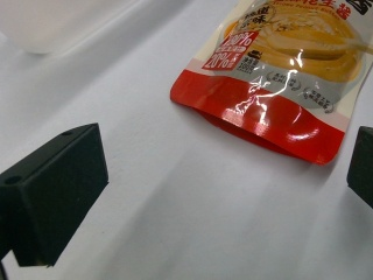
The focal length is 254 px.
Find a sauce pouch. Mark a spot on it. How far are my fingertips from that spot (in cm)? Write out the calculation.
Where the fingertips would meet: at (232, 144), depth ≈ 11.2 cm
Sauce pouch: at (288, 70), depth ≈ 12.1 cm
Forward = object depth - fingertip depth = 12.1 - 11.2 = 0.9 cm
Right of the fingertips ≈ 2.8 cm
Down from the fingertips ≈ -3.5 cm
Distance = √(forward² + right² + down²) = √(0.9² + 2.8² + (-3.5)²) = 4.6 cm
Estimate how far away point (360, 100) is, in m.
0.131
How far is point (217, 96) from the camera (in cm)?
12.7
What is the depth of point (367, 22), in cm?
14.0
